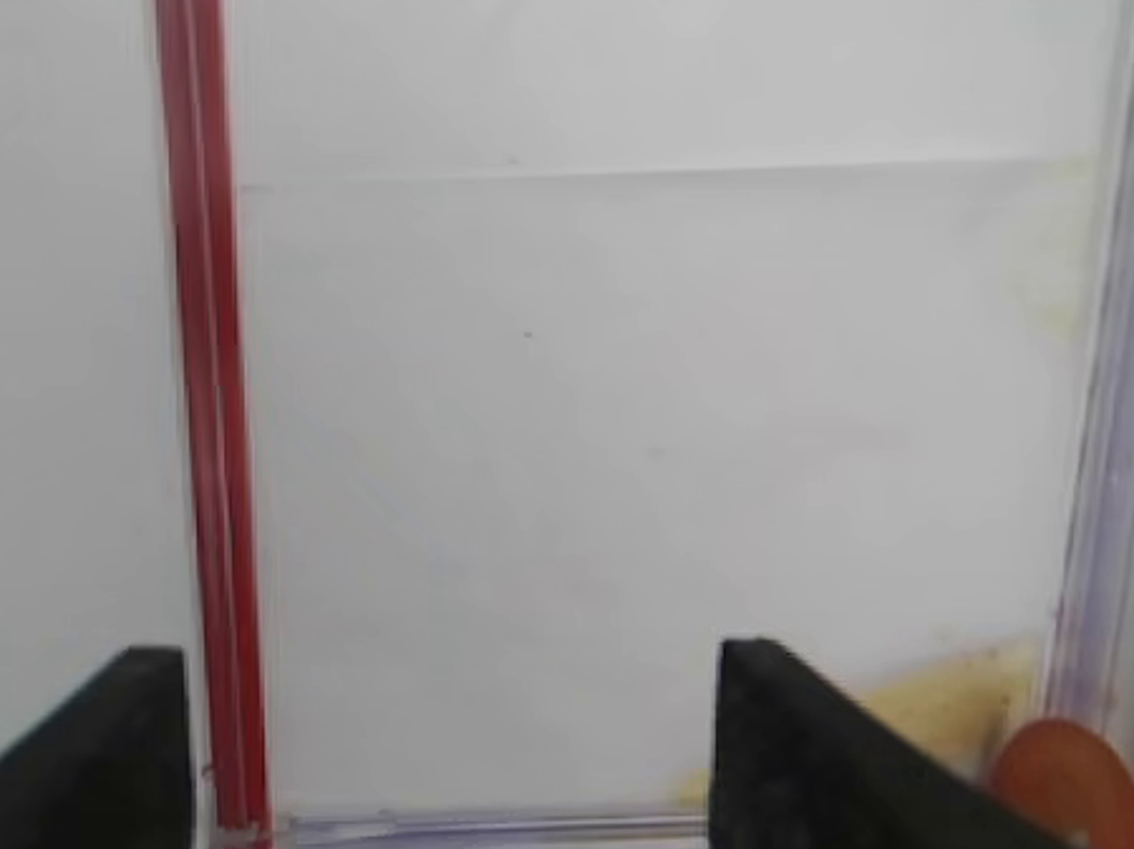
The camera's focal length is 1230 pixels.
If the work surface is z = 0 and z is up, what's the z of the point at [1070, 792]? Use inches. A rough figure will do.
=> 1 in
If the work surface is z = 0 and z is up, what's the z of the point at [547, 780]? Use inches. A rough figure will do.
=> 0 in
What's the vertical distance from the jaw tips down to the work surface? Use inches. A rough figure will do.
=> 4 in
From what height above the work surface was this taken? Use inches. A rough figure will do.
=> 9 in
